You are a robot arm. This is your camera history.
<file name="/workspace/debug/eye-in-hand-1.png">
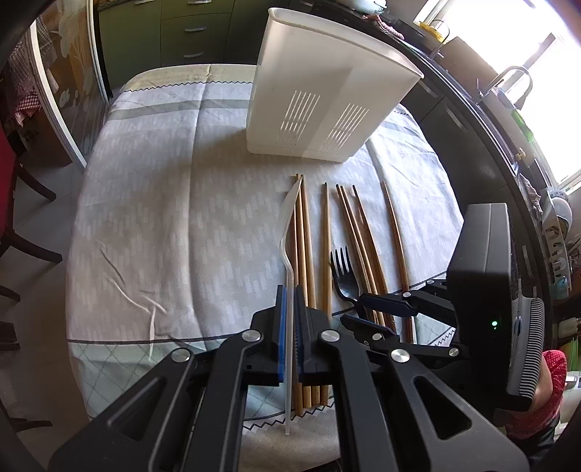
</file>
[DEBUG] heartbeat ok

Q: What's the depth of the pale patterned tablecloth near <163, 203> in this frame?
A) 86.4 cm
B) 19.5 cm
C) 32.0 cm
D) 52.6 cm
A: B) 19.5 cm
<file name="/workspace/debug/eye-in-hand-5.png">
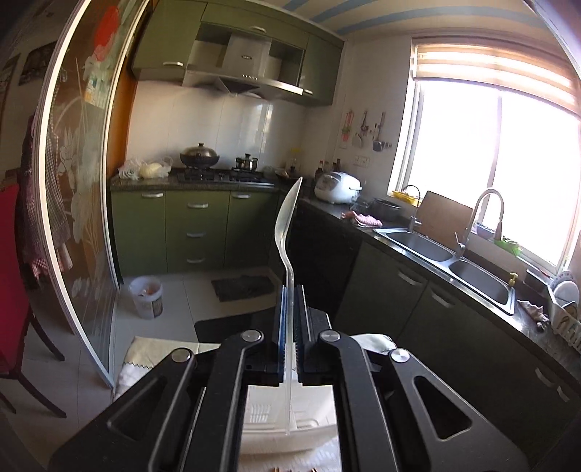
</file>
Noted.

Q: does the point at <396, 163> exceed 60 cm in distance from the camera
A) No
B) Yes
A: B) Yes
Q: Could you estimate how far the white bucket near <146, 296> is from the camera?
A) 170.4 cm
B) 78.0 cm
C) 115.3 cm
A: C) 115.3 cm
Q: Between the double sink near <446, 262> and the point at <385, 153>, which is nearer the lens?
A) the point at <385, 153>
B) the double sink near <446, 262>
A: B) the double sink near <446, 262>
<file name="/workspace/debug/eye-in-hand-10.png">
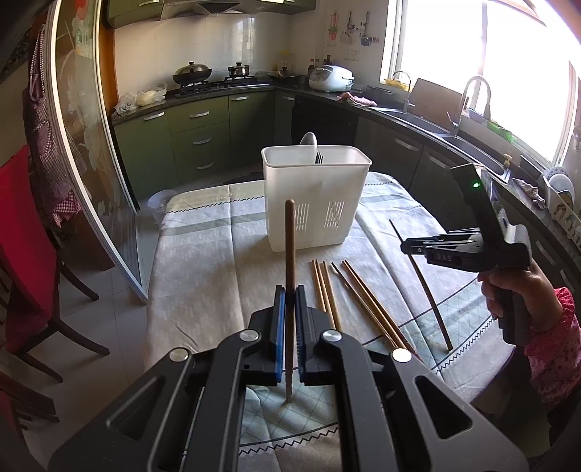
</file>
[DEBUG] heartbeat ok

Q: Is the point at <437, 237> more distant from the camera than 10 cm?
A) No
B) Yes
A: B) Yes
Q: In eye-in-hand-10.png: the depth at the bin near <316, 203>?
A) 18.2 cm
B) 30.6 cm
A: B) 30.6 cm
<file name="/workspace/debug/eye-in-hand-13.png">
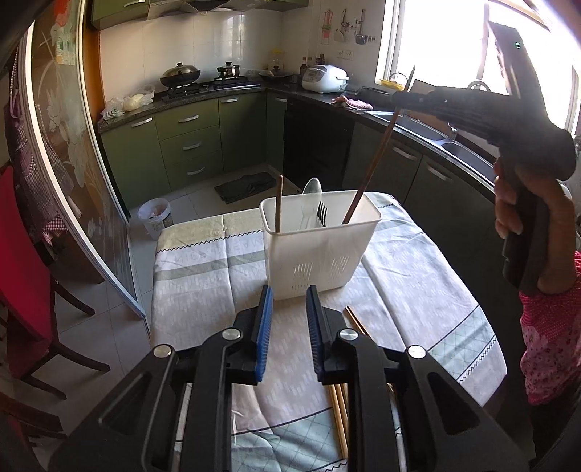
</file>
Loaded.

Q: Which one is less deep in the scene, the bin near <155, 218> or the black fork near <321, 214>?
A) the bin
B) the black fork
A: B) the black fork
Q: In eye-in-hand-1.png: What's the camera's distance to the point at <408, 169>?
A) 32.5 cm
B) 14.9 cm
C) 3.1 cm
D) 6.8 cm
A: A) 32.5 cm
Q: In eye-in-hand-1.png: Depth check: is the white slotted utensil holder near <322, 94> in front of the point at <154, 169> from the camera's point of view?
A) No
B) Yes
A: B) Yes
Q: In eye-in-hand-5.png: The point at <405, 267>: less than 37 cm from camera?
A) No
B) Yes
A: A) No
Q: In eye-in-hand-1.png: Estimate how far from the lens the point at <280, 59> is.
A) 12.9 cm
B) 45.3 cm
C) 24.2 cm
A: A) 12.9 cm
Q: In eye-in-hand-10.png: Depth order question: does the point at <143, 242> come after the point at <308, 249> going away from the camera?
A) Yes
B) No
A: A) Yes
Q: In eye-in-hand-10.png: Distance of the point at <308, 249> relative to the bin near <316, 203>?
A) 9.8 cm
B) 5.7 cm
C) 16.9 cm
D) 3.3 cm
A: A) 9.8 cm
